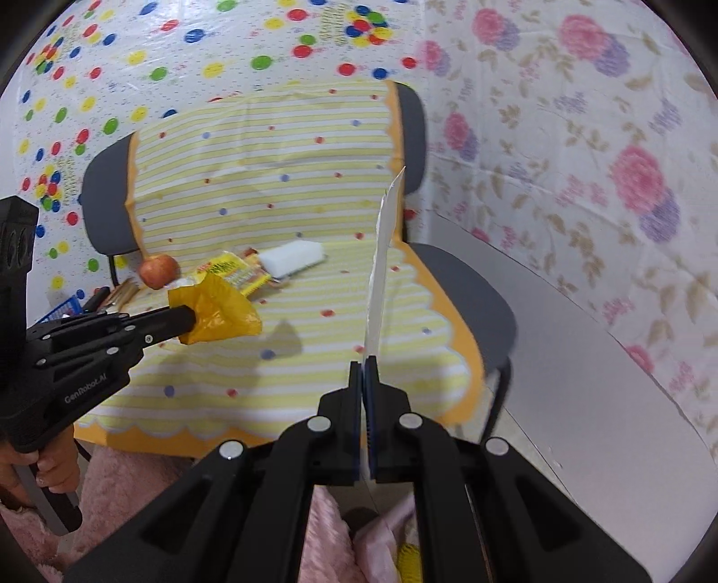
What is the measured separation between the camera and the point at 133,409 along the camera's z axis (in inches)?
8.77

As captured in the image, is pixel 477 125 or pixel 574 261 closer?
pixel 574 261

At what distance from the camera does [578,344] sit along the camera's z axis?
0.424 meters

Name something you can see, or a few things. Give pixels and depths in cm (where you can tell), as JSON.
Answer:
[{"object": "yellow bag", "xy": [222, 307], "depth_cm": 17.3}, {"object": "carton", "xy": [382, 269]}]

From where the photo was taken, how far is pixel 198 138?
395mm

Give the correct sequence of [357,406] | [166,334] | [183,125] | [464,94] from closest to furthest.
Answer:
[357,406] < [166,334] < [183,125] < [464,94]

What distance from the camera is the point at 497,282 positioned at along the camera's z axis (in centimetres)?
64.1

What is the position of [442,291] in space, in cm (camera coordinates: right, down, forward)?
(11.5, -1.6, 36.9)

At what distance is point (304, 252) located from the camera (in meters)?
0.446

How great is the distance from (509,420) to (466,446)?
764mm

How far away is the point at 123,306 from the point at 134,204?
21.4 cm

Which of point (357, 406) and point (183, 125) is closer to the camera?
point (357, 406)

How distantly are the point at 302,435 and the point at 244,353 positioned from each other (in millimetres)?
244

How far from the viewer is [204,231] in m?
0.478

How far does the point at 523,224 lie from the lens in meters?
0.507

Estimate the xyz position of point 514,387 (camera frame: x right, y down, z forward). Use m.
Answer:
(0.423, 0.228, 0.639)

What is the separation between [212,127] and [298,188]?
22.2 centimetres

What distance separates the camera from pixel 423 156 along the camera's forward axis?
1.593 ft
